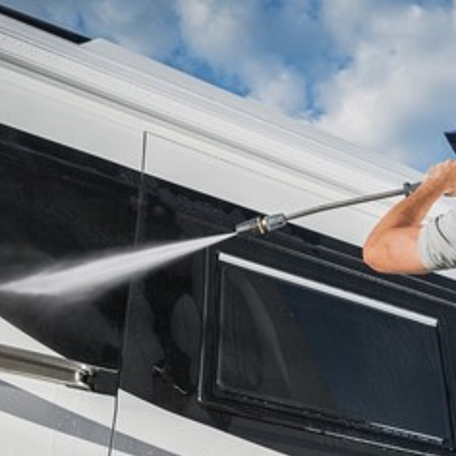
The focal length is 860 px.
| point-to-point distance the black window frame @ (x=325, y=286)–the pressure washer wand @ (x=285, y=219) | 0.6 feet |
